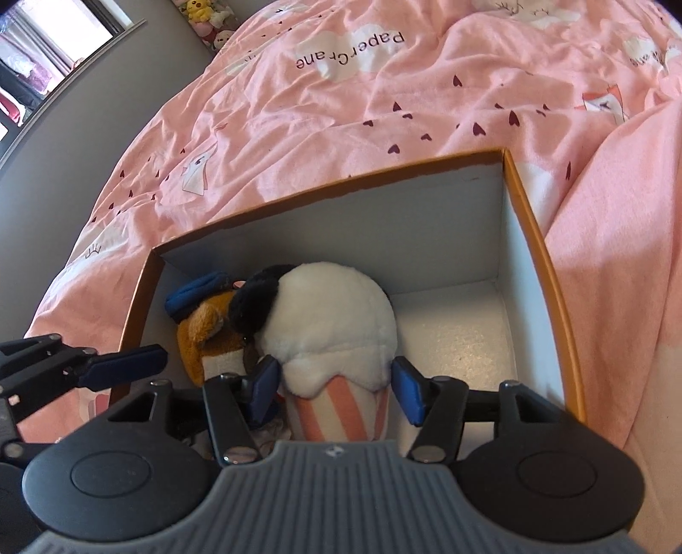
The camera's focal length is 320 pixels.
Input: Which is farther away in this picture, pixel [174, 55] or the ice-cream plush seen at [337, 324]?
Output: pixel [174, 55]
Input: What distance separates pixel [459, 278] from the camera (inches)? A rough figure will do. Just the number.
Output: 8
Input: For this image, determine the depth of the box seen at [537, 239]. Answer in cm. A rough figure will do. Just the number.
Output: 10
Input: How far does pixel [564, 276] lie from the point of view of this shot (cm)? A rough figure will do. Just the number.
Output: 17
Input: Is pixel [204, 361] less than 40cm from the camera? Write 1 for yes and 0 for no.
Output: 1
